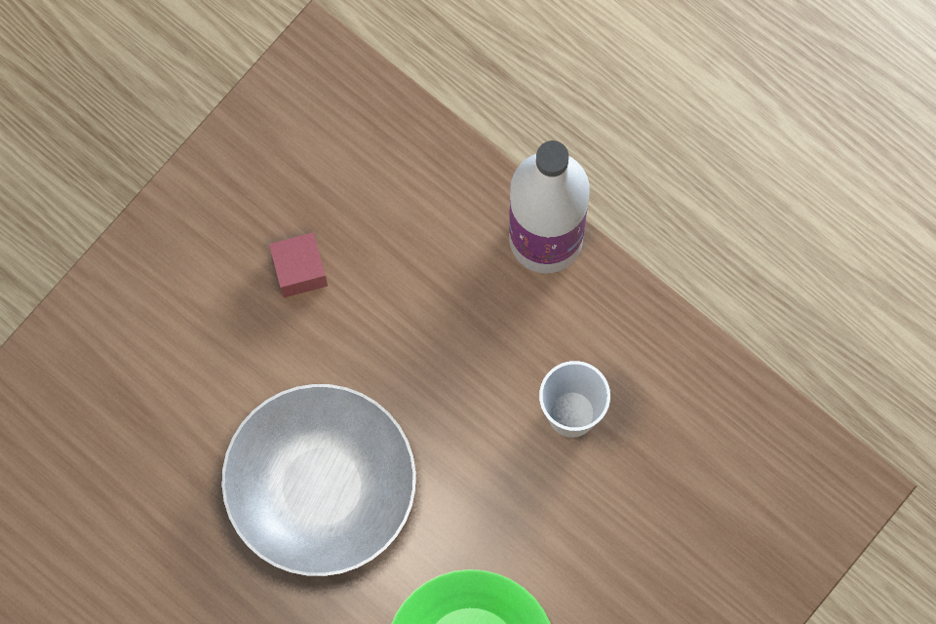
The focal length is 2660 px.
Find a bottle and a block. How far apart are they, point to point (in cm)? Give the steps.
Bottle: at (548, 209), depth ~ 251.4 cm
Block: at (298, 264), depth ~ 267.5 cm
Gap in the image plane ~ 25.1 cm
Depth gap = 267.5 - 251.4 = 16.1 cm
Total distance = sqrt(gap in the image plane**2 + depth gap**2) = sqrt(25.1**2 + 16.1**2) = 29.8 cm
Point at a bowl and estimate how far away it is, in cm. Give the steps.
Pixel: (319, 480)
Opposite edges: (222, 480), (414, 480)
Span in pixels = 414 - 222 = 192 px
Physical span ~ 19.0 cm
Depth = focal length * physical span / span in pixels = 2660 * 19.0 / 192 = 263.2 cm
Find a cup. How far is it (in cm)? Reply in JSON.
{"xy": [574, 398], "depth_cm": 268.6}
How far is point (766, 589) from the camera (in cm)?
264.6
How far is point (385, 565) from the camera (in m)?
2.655
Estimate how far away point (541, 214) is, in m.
2.522
